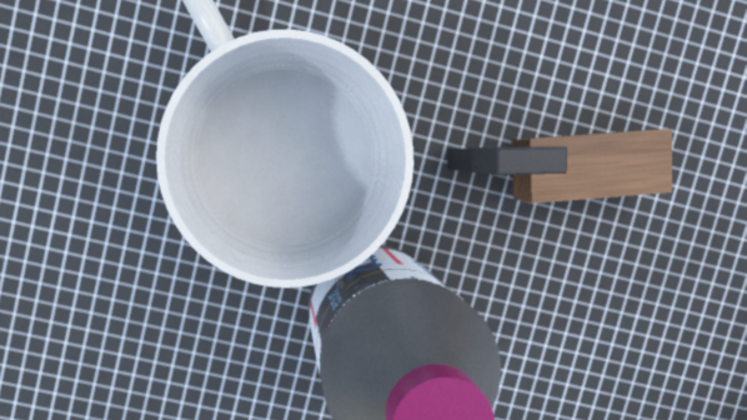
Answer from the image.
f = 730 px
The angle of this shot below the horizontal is 81 deg.
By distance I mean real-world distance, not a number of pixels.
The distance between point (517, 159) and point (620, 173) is 0.089 m.
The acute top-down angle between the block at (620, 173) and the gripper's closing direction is 5 deg.
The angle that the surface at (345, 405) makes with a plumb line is 30 deg.
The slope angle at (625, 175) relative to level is 0 deg.
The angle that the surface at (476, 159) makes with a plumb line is 0 deg.
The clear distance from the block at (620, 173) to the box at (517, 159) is 0.005 m.
